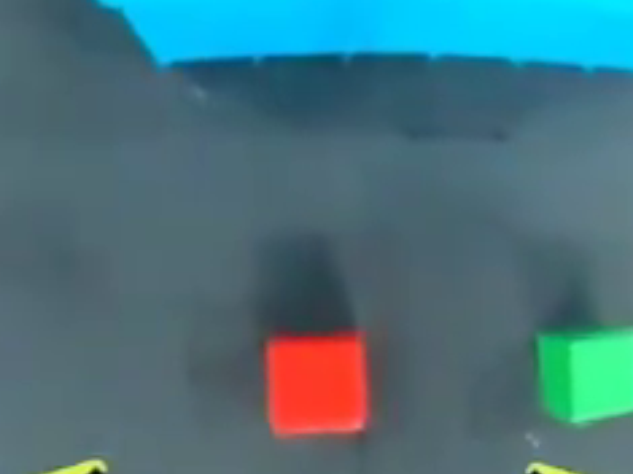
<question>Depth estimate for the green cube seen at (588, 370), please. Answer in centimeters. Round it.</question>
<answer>Close to 18 centimeters.</answer>
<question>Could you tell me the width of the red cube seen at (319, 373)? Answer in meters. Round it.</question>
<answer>The red cube seen at (319, 373): about 0.03 meters.</answer>
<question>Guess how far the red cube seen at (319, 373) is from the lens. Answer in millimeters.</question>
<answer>177 millimeters from the camera.</answer>
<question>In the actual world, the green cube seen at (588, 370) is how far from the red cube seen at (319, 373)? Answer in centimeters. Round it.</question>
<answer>About 9 centimeters apart.</answer>
